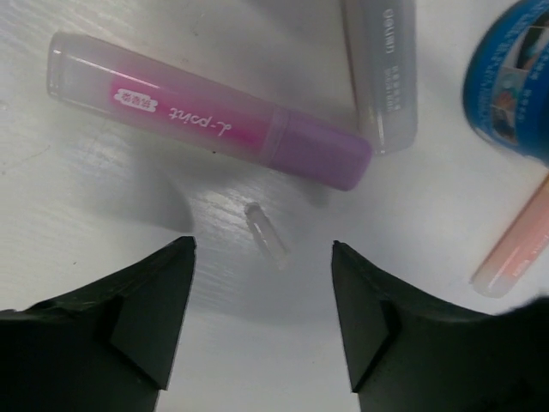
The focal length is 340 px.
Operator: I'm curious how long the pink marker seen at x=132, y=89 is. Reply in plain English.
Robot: Somewhere around 0.117 m.
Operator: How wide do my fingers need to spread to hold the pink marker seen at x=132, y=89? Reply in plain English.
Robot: It's about 0.023 m across.
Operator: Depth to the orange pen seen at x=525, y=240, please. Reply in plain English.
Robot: Looks like 0.192 m.
